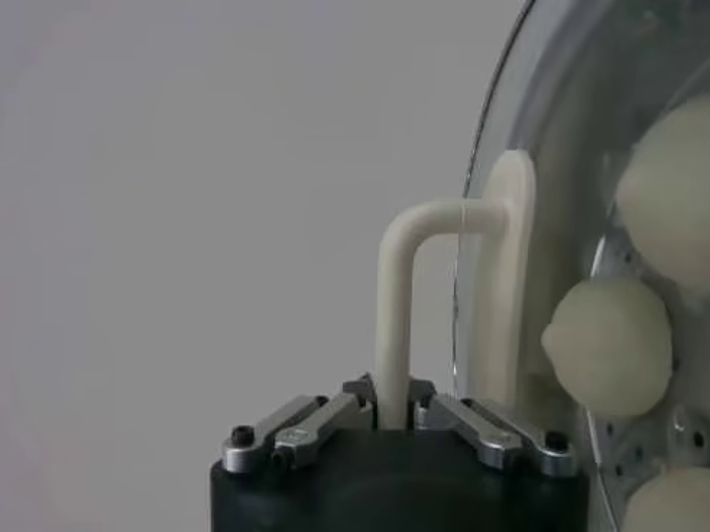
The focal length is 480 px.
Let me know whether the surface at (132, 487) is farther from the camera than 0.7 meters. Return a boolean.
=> false
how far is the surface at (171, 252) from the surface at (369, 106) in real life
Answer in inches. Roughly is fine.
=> approx. 10 inches
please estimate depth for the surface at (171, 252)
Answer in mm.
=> approx. 503 millimeters
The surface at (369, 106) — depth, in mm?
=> approx. 487 millimeters
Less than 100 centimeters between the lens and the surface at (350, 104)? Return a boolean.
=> true
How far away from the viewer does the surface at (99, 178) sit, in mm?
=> approx. 492 millimeters
